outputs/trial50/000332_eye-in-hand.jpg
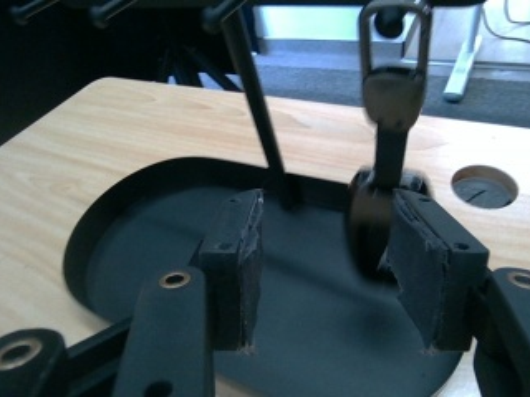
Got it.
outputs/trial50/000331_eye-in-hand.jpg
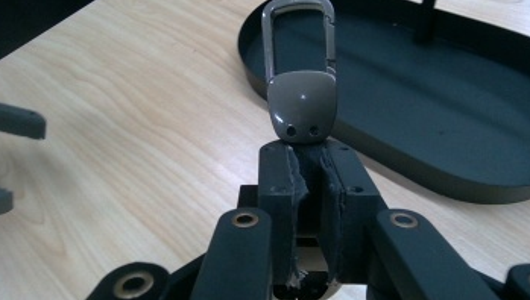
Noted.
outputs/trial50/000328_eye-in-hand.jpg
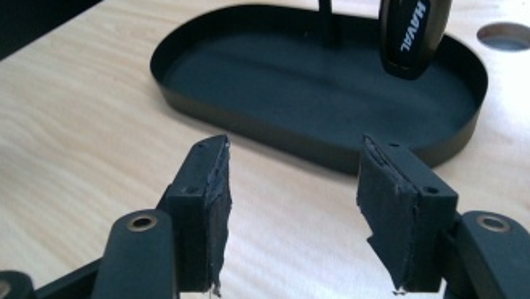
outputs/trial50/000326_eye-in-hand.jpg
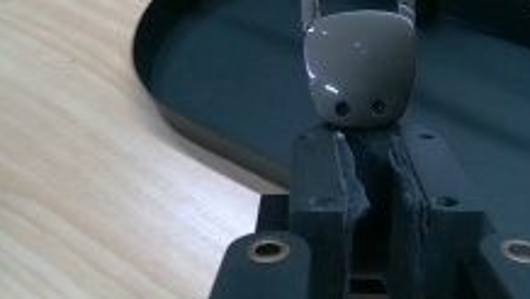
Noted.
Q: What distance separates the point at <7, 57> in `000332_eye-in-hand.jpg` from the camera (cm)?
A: Roughly 97.2 centimetres.
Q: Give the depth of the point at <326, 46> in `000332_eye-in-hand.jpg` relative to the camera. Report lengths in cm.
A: Roughly 181.4 centimetres.
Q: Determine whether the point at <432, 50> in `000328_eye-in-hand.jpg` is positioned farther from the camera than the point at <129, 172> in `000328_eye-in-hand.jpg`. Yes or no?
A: No.
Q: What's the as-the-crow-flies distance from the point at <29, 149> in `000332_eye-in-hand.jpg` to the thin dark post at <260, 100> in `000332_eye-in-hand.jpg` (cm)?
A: Roughly 37.3 centimetres.
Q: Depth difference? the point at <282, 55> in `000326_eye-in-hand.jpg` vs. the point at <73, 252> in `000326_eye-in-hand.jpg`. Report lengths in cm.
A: Roughly 4.8 centimetres.
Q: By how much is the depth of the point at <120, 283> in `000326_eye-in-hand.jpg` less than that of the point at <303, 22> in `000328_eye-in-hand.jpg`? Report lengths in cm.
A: 8.9 centimetres.
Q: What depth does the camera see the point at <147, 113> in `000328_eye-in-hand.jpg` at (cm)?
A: Roughly 33.0 centimetres.
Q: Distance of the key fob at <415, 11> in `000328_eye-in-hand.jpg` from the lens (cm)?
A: Roughly 21.6 centimetres.
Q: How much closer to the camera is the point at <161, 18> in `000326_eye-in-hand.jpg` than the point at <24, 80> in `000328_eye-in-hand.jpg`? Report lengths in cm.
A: 6.6 centimetres.
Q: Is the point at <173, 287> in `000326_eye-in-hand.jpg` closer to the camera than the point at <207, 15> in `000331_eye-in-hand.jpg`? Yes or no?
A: Yes.
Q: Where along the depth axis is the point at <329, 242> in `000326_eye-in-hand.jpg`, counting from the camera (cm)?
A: Roughly 7.3 centimetres.
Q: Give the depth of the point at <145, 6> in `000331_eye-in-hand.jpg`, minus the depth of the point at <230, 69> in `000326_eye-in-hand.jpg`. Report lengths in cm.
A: 9.5 centimetres.
